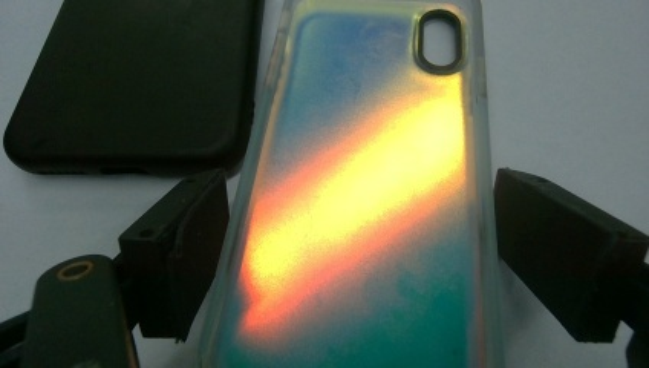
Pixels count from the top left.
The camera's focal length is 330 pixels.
Could you estimate how far pixel (x=201, y=109) is from the camera in mm? Just the number.

109

Could you estimate how far pixel (x=565, y=325) is from the camera in mm? Just the number.

66

Could you estimate how far pixel (x=296, y=124) is from the camera in mm? Just the number.

104

Could you estimate how far pixel (x=45, y=88) is from the camera in mm? Just the number.

114

